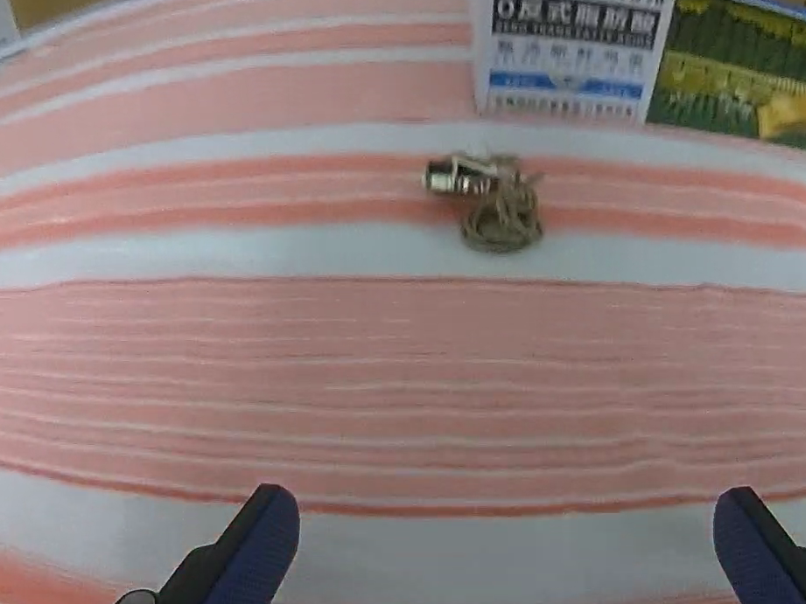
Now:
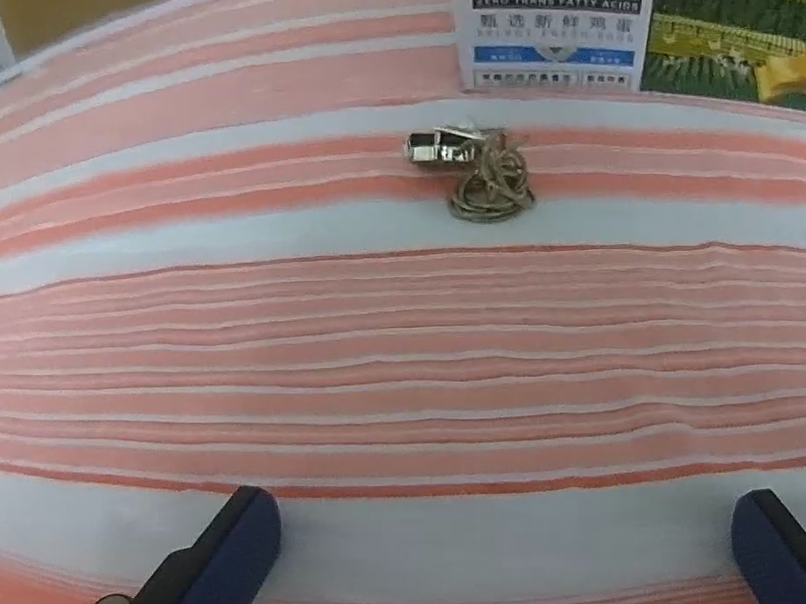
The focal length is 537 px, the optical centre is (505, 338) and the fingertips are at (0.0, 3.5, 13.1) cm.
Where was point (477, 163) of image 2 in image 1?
[491, 196]
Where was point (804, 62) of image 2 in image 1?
out of view
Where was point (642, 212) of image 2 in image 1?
[642, 251]
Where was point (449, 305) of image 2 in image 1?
[460, 336]
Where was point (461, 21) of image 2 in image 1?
[479, 45]
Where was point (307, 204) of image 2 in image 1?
[324, 221]
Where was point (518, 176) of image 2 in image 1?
[529, 211]
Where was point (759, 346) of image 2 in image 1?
[743, 388]
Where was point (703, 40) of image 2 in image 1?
[710, 79]
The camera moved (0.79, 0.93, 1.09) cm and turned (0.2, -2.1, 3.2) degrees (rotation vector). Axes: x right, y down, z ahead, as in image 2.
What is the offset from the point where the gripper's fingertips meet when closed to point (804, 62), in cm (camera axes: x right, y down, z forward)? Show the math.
Match in image 1: out of view, so can't triangulate
Depth ~ 21.7 cm
Right of the camera ~ 15.3 cm
Down from the camera ~ -14.1 cm
From the fingertips = (right, down, depth) - fingertips = (15.3, -14.1, 21.7) - (0.0, 3.5, 13.1) = (15.3, -17.6, 8.6) cm
Between the fingers? no
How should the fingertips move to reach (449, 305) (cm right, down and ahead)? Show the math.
Match in image 1: (460, 336)
Lens distortion: small
With the camera's turn undone = (460, 336) rotated by (-0.2, 2.1, -3.2) degrees = (480, 340)
Shift in y = 340 - 305 = 35 px
Pixels from centre = 340 - 338 = 2 px
Depth = (focal length * move down - pixels from centre * move ahead) / shift = (537 * 0.93 - 2 * 1.09) / 35 = (499.41 - 2.18) / 35 = 497.23 / 35 = 14.2 cm
Right of the camera = (x - centre x) * depth / focal length = (449 - 505) * 14.2 / 537 = -1.5 cm
Down from the camera = (y - centre y) * depth / focal length = (305 - 338) * 14.2 / 537 = -0.9 cm
From the fingertips = (right, down, depth) - fingertips = (-1.5, -0.9, 14.2) - (0.0, 3.5, 13.1) = (-1.5, -4.4, 1.1) cm
Between the fingers? no
